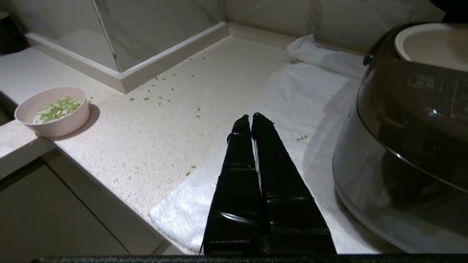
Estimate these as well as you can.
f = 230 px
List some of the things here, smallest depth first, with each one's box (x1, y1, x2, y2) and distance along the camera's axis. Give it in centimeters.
pink bowl: [15, 87, 89, 137]; 45.7 cm
white paper towel: [149, 37, 398, 254]; 48.8 cm

